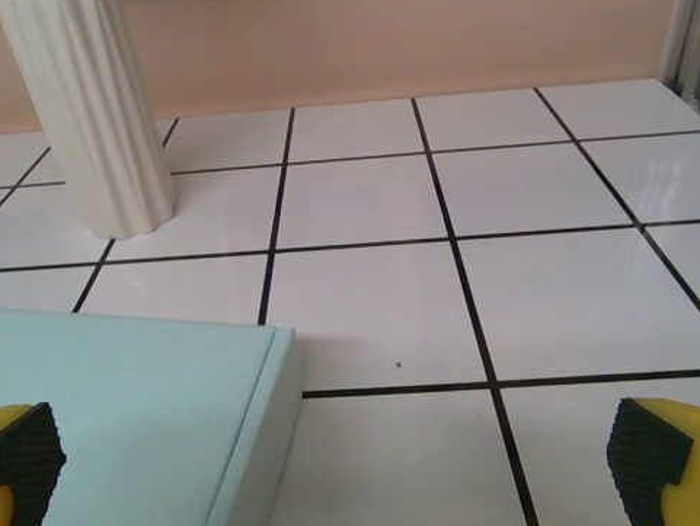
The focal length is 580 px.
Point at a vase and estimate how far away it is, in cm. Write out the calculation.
Location: (57, 3)
Edges: (24, 77), (131, 41)
Span in the image = sqrt((131 - 24)^2 + (77 - 41)^2) = 113 px
Real span ≈ 5.7 cm
Distance from the camera = focal length * real span / span in the image = 580 * 5.7 / 113 = 29.3 cm
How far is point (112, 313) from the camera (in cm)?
29.2
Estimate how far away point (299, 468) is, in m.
0.210
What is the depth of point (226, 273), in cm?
31.0
